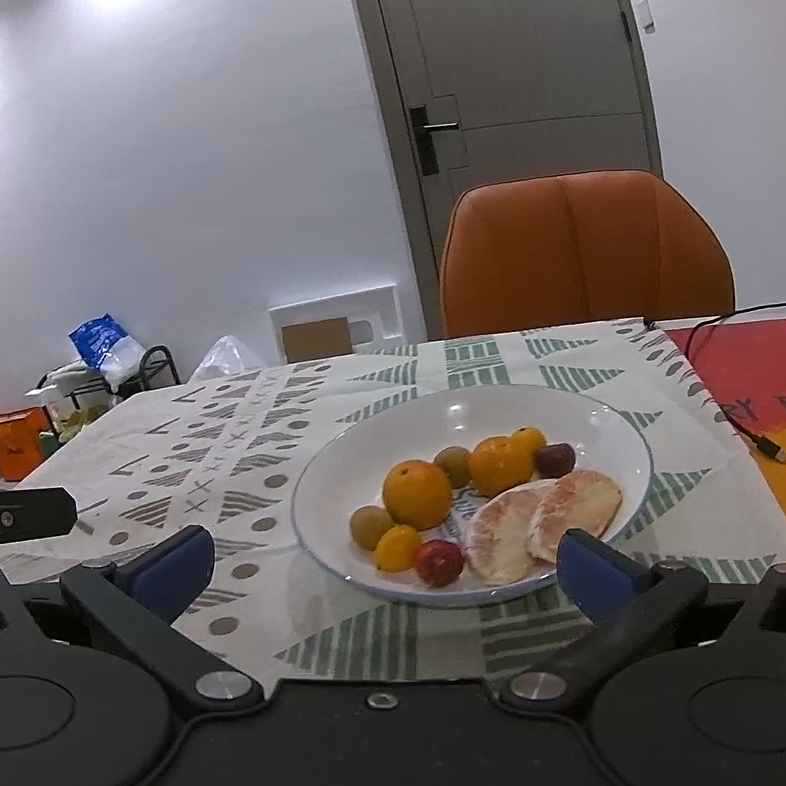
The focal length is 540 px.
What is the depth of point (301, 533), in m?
0.277
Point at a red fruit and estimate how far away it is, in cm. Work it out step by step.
Location: (437, 558)
Endpoints: (416, 563), (463, 563)
Size in the image = 463 - 416 = 47 px
Real size ~ 2.4 cm
Distance = focal length * real size / size in the image = 540 * 2.4 / 47 = 27.6 cm
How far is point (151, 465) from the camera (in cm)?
46.9
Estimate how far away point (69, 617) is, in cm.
7.4
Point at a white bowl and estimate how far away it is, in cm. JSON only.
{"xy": [340, 481], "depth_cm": 34.2}
